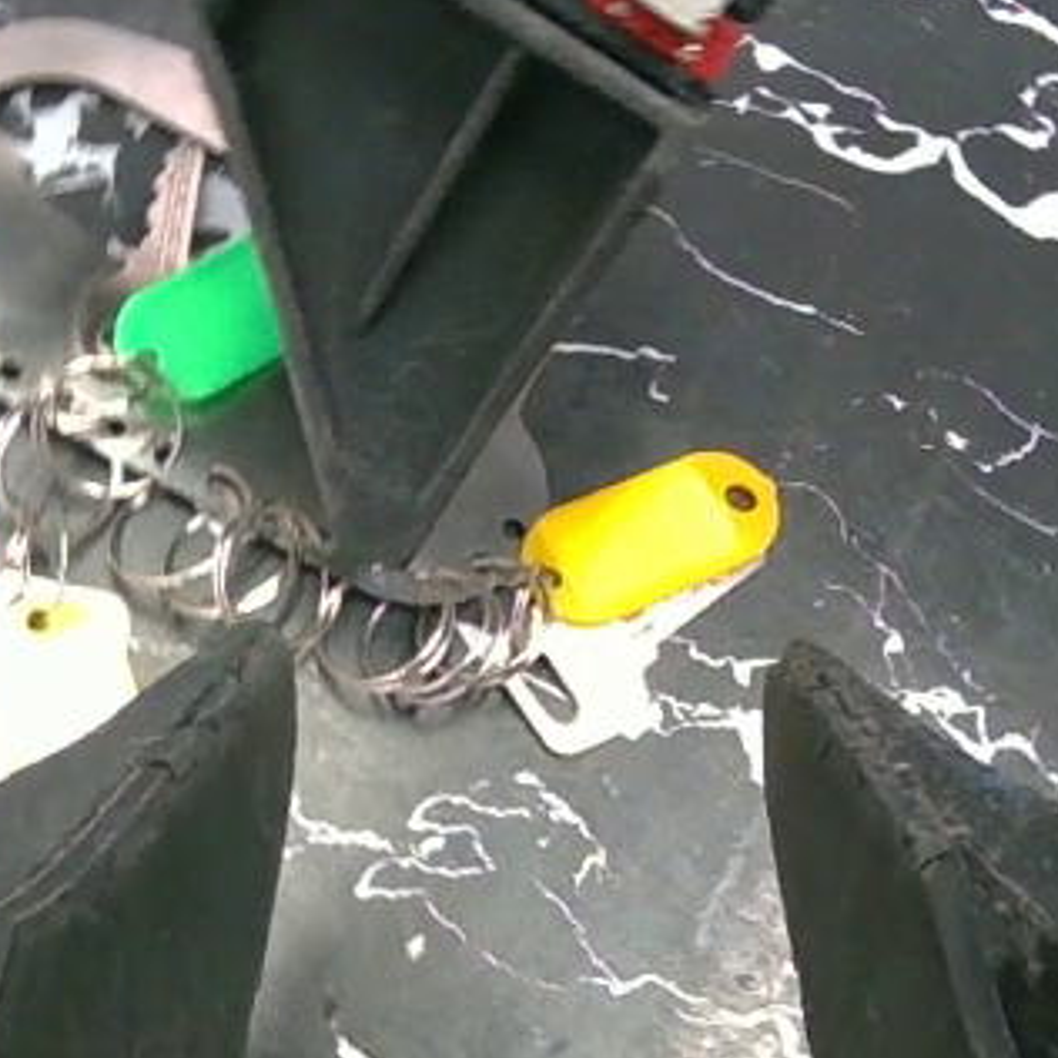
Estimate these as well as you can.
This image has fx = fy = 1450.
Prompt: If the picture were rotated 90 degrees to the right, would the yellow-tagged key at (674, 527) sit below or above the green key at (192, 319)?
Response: below

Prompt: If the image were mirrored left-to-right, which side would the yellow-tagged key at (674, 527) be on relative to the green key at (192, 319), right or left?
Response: left

